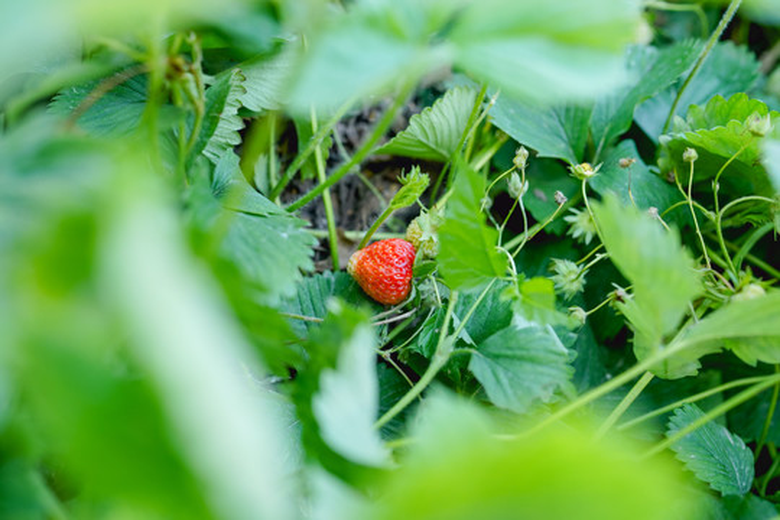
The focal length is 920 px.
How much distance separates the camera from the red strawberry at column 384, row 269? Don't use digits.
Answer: Thirty-seven centimetres.
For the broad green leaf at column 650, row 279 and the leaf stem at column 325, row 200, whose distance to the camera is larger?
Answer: The leaf stem.
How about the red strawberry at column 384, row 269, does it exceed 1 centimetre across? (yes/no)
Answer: Yes.
